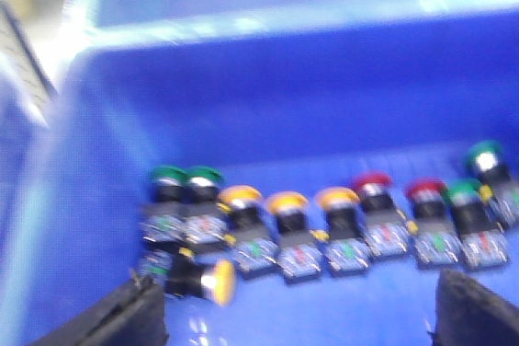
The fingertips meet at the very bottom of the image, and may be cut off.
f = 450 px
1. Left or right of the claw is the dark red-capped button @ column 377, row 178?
Right
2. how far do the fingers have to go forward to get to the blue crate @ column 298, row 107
30 cm
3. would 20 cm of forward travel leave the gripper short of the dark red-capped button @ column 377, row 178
Yes
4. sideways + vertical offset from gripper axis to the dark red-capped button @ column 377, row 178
8 cm right, then 5 cm down
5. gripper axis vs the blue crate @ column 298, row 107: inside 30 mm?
Yes
